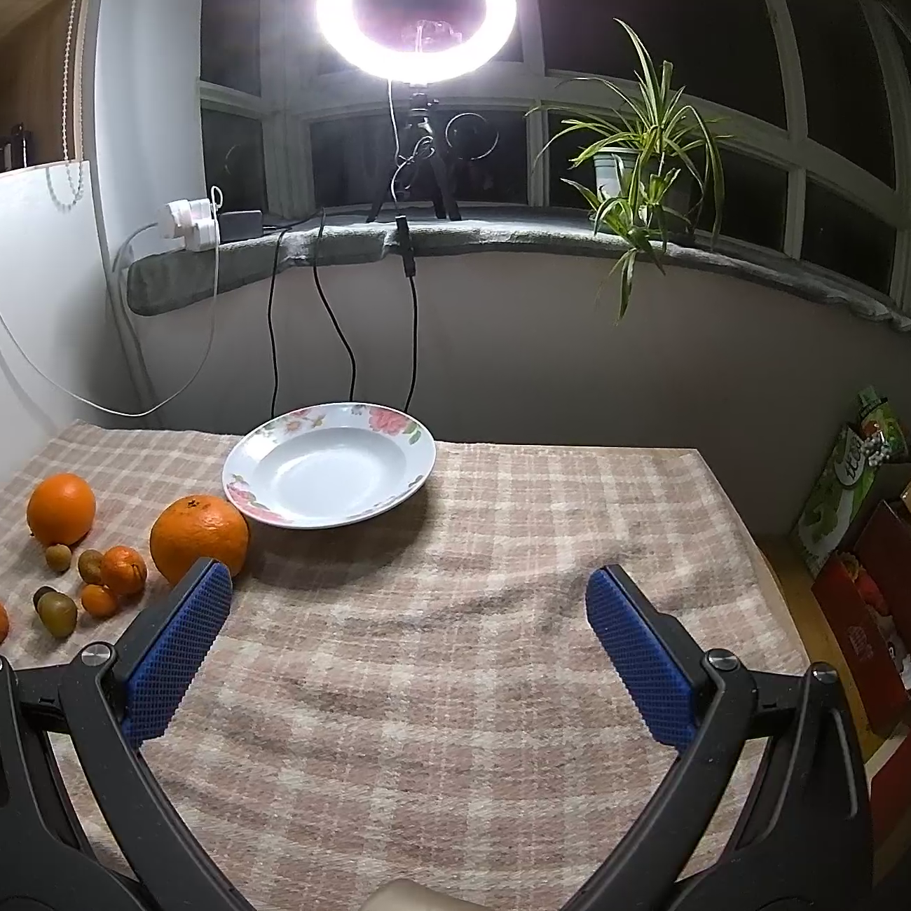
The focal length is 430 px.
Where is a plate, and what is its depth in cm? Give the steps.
Pixel: (322, 466)
Endpoints: (223, 483), (434, 448)
Apparent span = √((434 − 223)² + (483 − 448)²) = 214 px
Real span ≈ 17.5 cm
Depth = focal length × real span / apparent span = 430 × 17.5 / 214 = 35.2 cm
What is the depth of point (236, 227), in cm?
49.0
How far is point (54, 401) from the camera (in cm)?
46.3
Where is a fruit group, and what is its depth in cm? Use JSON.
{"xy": [197, 526], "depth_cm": 25.2}
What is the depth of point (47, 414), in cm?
45.2
